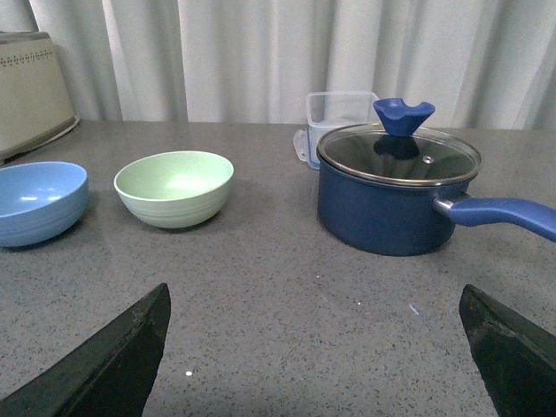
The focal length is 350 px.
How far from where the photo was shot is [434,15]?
0.648m

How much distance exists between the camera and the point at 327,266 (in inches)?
13.74

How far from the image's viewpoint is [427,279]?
0.332 meters

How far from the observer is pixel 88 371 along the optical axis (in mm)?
66

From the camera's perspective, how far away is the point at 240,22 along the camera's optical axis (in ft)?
2.280

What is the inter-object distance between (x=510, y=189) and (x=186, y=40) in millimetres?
628

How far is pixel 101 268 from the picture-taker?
34.9cm

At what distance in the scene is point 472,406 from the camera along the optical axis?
22.5 cm

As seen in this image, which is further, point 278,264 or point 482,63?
point 482,63

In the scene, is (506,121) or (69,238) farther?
(506,121)

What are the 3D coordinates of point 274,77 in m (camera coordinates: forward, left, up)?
(0.725, 0.006, 0.268)

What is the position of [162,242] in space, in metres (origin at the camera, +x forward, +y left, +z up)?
(0.387, 0.127, -0.037)

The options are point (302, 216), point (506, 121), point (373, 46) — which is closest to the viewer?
point (302, 216)

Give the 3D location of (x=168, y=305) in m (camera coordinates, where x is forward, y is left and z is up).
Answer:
(0.100, 0.031, -0.028)

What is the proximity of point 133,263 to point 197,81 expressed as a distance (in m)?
0.501

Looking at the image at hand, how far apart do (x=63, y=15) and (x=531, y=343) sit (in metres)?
0.865

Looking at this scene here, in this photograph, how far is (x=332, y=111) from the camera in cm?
73.6

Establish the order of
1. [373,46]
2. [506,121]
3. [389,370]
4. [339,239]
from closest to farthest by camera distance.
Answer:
[389,370] < [339,239] < [373,46] < [506,121]

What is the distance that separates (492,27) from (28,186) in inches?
33.05

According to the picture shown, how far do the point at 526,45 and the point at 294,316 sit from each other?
0.729 meters

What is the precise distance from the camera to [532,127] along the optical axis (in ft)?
2.521

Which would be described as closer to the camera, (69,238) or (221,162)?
(69,238)

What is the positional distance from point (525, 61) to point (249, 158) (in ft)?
1.905
